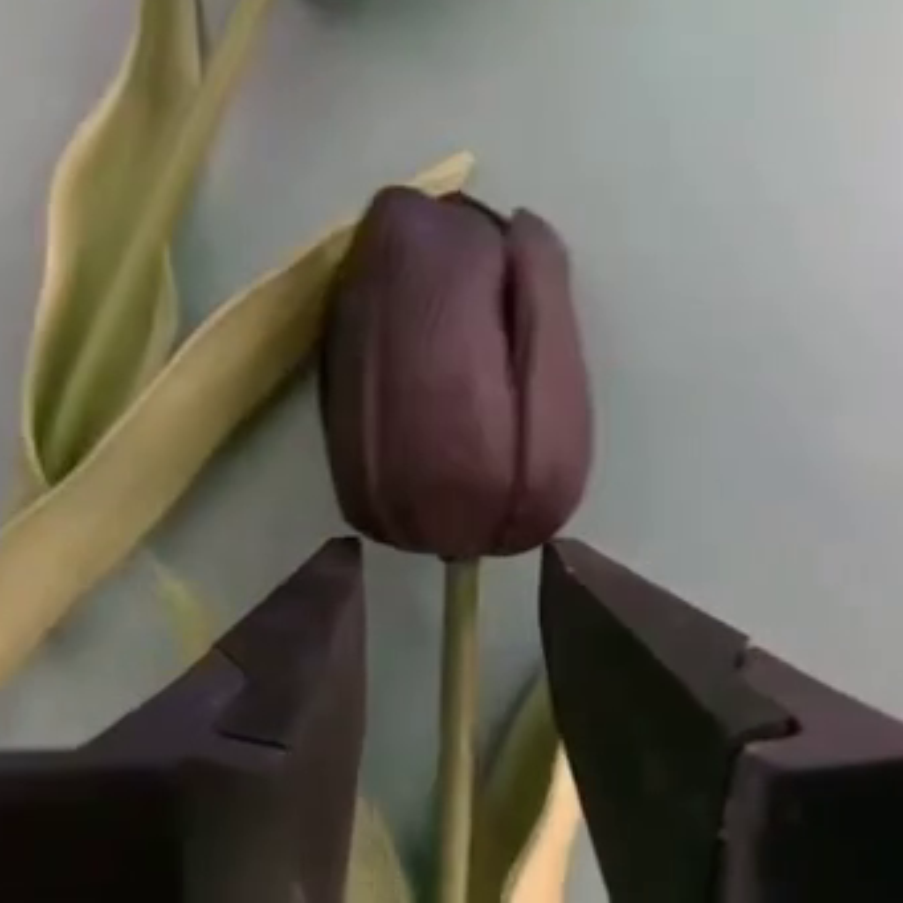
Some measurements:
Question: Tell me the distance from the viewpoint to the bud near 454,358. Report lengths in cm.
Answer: 9.6 cm

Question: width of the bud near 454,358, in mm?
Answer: 32 mm

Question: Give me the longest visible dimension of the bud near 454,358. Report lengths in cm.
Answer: 4.5 cm

